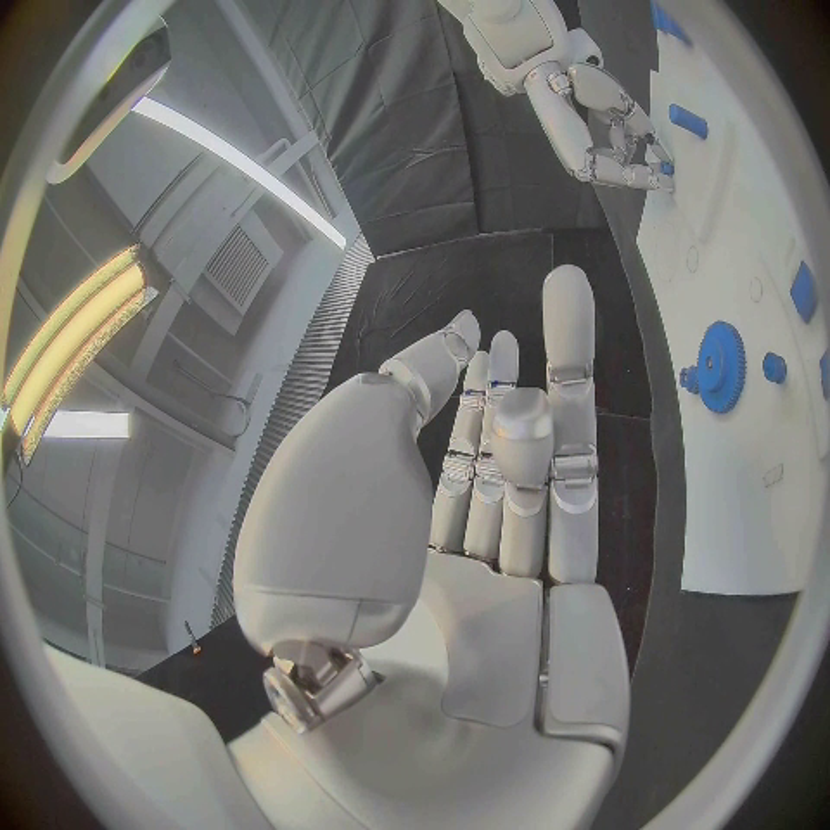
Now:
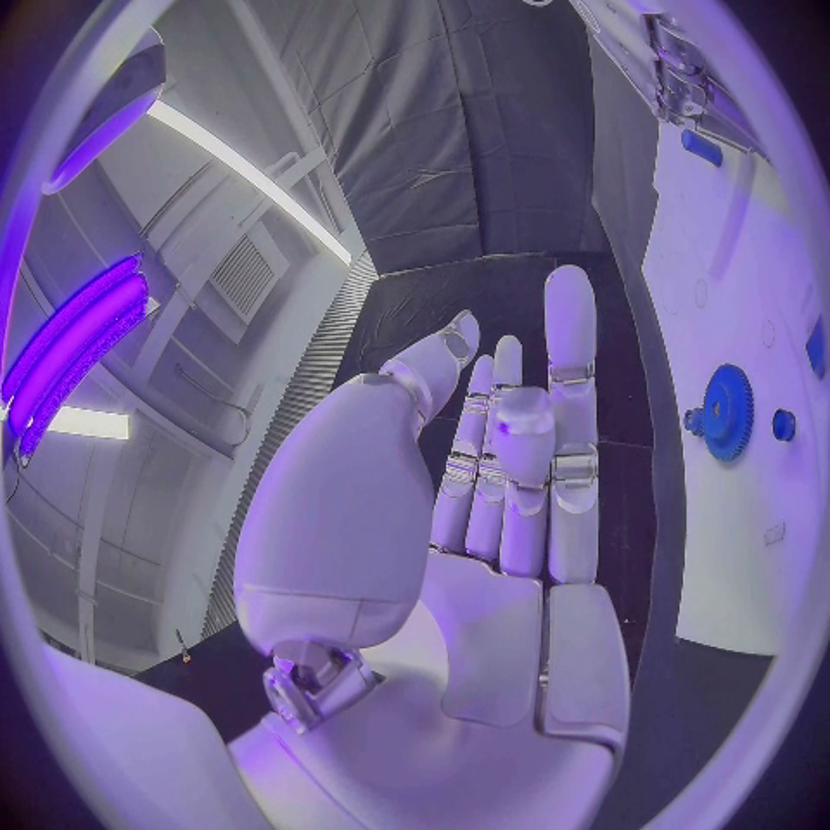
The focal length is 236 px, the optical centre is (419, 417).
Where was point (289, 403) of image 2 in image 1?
[289, 390]
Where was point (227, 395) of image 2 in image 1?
[225, 387]
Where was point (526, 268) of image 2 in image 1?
[523, 245]
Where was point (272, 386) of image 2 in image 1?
[271, 374]
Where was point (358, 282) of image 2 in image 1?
[354, 265]
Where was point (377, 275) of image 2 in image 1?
[373, 258]
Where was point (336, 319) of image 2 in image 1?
[333, 303]
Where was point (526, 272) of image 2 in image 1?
[523, 249]
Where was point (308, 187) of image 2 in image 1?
[300, 173]
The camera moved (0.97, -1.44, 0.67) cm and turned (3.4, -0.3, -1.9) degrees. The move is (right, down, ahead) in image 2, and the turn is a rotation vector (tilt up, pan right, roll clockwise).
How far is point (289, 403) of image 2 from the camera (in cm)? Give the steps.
Match in image 1: (289, 390)
Lens distortion: too large to triangulate
Estimated depth ~ 135.8 cm
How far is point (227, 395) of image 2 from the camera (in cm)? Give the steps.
Match in image 1: (225, 387)
Lens distortion: too large to triangulate
Estimated depth ~ 149.9 cm
